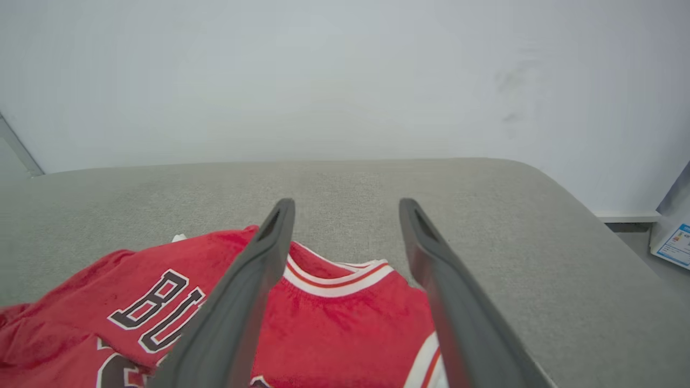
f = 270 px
<question>Check: the point at 522,319 nearer than 16 centimetres to camera? (yes/no)</question>
<answer>No.</answer>
<question>Give the depth of the point at 54,205 relative to the camera. I need it in centimeters. Leave out the unit.</question>
<answer>40.9</answer>
<question>Which one is closer up, the point at 573,160 or the point at 282,181?</question>
<answer>point at 282,181</answer>
<question>Estimate the true distance between the point at 54,205 and the point at 356,323. I need it in centimeters. Leave out the unit.</question>
<answer>53.3</answer>
